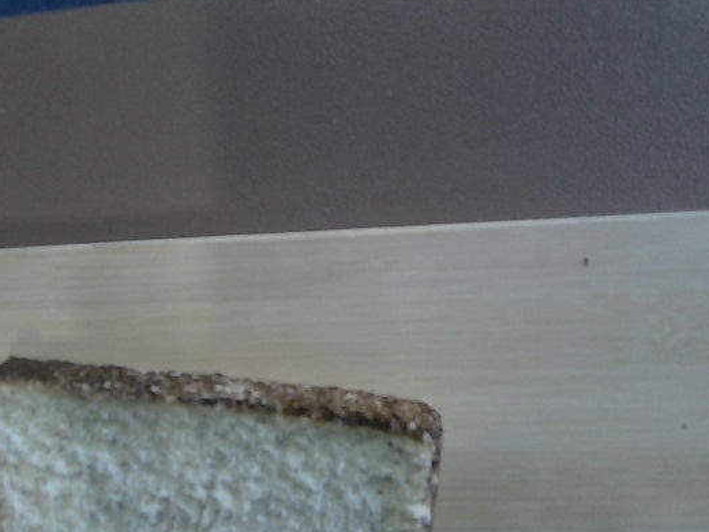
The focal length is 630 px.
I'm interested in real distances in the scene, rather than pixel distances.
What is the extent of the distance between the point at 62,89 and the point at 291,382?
0.102 meters

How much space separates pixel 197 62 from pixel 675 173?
12.5 centimetres

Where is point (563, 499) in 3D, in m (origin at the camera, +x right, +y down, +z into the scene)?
(0.050, 0.056, 0.152)

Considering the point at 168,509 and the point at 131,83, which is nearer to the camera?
the point at 168,509

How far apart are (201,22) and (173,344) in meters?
0.085

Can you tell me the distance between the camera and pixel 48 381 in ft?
0.491

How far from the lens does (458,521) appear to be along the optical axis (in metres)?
0.154

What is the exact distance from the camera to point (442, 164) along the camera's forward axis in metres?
0.163

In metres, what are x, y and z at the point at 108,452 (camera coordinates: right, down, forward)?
(-0.059, 0.045, 0.148)

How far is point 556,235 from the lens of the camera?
15.1cm

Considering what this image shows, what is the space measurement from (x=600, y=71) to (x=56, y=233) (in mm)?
149

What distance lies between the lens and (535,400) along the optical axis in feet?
0.497

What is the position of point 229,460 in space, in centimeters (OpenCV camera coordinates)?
(-2.9, 4.5, 14.6)

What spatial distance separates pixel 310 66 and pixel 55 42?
0.071 m

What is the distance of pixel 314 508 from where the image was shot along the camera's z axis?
0.145m

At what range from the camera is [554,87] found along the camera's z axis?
0.526ft

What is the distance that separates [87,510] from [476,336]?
0.103m

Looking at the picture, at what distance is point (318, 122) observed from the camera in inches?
6.50

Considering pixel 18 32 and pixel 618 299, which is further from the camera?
pixel 18 32

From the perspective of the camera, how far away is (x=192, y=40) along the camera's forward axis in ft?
0.546
